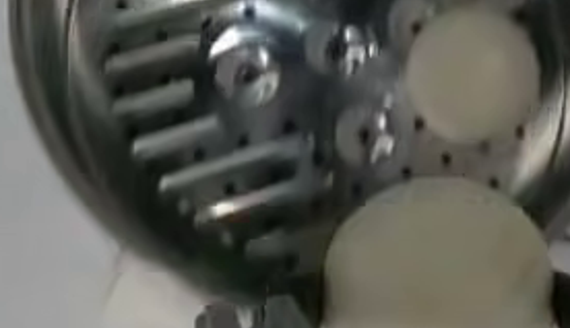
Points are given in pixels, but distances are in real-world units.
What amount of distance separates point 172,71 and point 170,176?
5.6 cm

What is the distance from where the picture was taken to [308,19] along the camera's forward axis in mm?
386

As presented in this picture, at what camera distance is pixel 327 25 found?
38.6 centimetres

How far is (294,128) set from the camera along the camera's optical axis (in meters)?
0.377

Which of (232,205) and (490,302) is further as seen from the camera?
(232,205)

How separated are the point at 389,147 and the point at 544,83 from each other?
0.097 meters

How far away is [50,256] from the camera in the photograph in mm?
504

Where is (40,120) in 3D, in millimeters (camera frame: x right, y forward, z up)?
(-98, 299, 18)

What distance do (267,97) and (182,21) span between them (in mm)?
61

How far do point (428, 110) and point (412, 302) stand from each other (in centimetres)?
16.3

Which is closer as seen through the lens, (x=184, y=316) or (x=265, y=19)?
(x=184, y=316)

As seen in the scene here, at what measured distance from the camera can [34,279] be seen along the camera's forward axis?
0.501 m

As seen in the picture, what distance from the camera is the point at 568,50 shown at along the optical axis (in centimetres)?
36.1

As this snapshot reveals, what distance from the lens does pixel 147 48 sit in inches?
14.87

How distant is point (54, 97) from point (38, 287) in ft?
0.719

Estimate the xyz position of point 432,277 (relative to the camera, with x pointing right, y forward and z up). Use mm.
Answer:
(49, 222, -37)

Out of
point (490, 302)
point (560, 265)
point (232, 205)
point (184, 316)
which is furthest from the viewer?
point (560, 265)

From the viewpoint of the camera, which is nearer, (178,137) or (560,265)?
(178,137)

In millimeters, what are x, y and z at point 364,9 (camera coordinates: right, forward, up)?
(46, 388, 89)

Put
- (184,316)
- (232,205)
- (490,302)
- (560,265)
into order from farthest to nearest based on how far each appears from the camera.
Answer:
(560,265) → (232,205) → (184,316) → (490,302)

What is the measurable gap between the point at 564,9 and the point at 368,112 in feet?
0.411

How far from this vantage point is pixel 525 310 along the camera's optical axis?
0.214 m

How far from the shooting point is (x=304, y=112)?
0.378 metres
